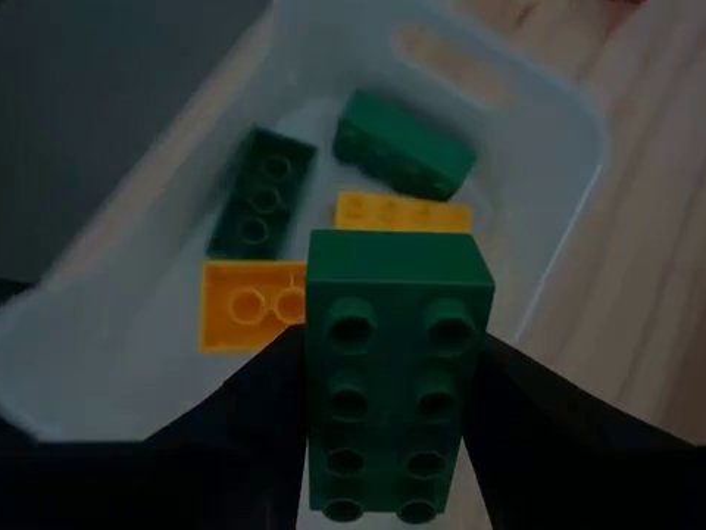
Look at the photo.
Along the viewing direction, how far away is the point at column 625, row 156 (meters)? 0.27 m
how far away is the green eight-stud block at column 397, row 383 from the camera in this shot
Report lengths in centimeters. 9 cm
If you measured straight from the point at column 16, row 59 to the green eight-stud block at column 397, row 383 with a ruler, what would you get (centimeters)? 135 cm
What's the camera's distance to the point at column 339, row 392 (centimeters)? 9 cm
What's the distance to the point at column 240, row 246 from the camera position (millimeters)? 208 mm
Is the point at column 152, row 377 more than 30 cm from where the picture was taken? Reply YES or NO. NO
